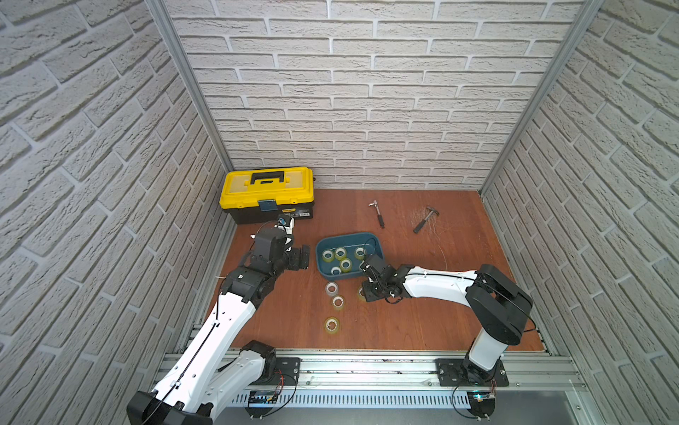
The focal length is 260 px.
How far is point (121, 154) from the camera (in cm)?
60.9
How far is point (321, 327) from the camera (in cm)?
84.0
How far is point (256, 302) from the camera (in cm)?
51.2
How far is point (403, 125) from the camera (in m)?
1.017
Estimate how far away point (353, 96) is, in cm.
92.2
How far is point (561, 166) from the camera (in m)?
0.814
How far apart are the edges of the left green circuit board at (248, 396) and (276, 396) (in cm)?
9.1
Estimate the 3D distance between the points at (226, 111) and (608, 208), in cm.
123.1
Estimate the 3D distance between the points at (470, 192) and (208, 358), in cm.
120.4
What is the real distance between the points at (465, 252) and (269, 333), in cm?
78.4
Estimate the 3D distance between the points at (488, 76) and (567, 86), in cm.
23.1
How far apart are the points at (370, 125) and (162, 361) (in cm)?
105.0
